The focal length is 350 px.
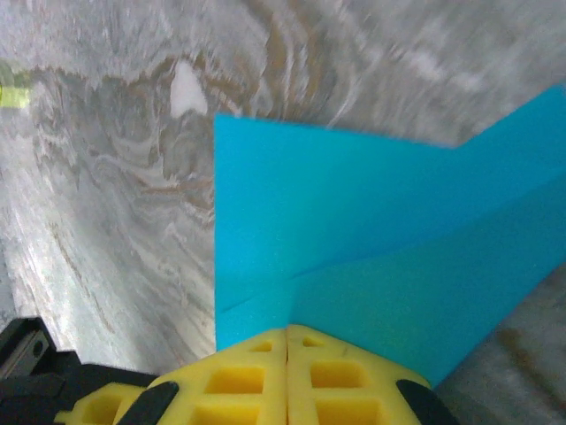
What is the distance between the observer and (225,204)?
4.05 inches

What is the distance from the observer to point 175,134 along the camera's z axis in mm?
120

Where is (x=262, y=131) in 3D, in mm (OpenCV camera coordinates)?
(-6, -20, 87)

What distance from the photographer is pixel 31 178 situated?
0.290 meters

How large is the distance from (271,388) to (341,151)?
0.048 meters

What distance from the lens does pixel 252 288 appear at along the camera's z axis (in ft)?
0.333

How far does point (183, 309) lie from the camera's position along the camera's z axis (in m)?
0.139

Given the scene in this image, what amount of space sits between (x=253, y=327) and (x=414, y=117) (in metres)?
0.074

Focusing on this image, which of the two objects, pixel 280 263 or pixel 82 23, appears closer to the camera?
pixel 280 263

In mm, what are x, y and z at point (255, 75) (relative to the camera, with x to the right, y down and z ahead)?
(-7, -35, 89)

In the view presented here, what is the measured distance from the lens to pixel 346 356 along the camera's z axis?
73mm

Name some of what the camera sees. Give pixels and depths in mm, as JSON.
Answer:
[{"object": "creased paper", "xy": [372, 239], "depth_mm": 71}]

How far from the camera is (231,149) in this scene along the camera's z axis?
96mm

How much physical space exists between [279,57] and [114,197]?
0.123 m

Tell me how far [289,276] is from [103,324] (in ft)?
0.599

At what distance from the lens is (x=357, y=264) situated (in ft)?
0.245

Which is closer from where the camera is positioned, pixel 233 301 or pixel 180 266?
pixel 233 301
